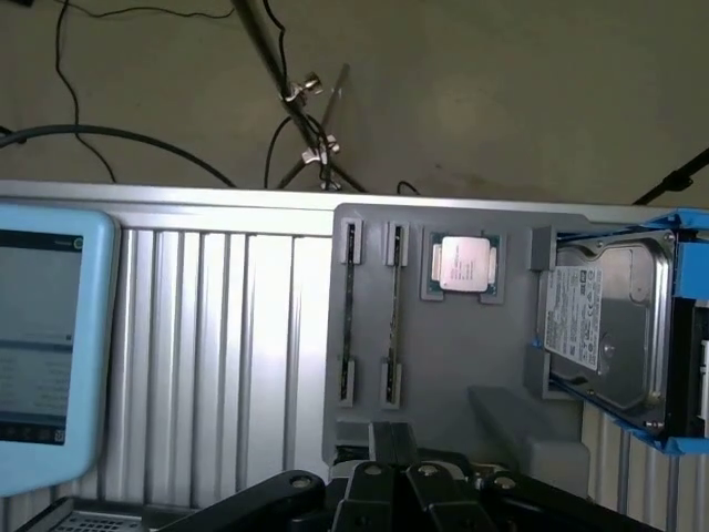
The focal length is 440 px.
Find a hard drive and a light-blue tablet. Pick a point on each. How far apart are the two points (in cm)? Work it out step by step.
Hard drive: at (614, 327), depth ≈ 23.9 cm
Light-blue tablet: at (58, 252), depth ≈ 33.7 cm
Difference across the image ≈ 37.8 cm
Depth difference = 33.7 − 23.9 = 9.8 cm
Total distance = √(difference across the image² + depth difference²) = √(37.8² + 9.8²) = 39.0 cm
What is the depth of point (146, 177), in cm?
123.0
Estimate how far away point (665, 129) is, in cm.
120.7
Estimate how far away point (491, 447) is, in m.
0.352
